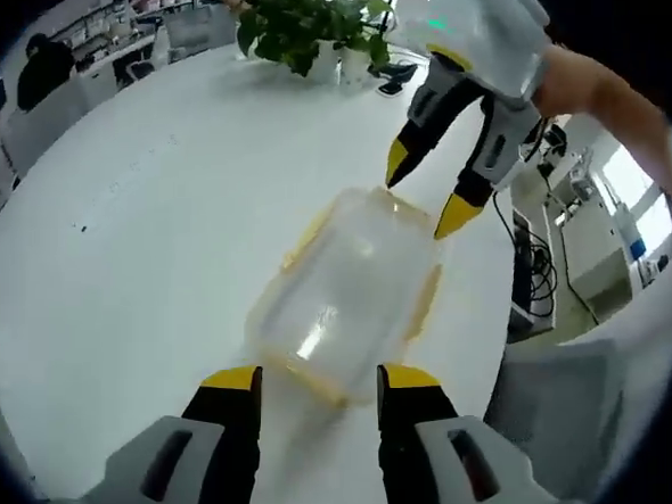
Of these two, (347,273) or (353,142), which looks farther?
(353,142)

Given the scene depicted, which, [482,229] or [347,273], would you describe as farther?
[482,229]

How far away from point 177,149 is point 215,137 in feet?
0.231

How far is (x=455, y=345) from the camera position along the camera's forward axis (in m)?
0.233

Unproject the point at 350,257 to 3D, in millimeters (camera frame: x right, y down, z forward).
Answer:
(15, 6, 264)

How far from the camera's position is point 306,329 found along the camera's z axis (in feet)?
0.719

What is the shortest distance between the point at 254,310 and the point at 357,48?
569 mm

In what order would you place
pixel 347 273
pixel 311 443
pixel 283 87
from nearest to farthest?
pixel 311 443
pixel 347 273
pixel 283 87

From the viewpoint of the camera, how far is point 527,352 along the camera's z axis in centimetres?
21.6

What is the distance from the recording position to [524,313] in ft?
1.251

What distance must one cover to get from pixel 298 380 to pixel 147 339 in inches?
6.42

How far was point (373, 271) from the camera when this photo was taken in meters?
0.260

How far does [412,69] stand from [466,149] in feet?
0.981

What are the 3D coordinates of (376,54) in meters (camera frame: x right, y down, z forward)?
(0.097, -0.466, 0.421)

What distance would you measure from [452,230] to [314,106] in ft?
1.261

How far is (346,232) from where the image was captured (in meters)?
0.279

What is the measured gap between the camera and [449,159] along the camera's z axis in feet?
1.323

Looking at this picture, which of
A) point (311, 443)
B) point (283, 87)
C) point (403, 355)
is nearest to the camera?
point (311, 443)

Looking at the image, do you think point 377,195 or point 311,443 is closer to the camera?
point 311,443

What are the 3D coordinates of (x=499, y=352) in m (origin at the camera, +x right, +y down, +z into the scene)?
(0.208, 0.126, 0.236)

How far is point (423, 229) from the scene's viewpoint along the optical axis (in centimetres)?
30.3

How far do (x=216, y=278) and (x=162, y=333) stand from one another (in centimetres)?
8.6

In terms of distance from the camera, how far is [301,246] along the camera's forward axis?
260 millimetres
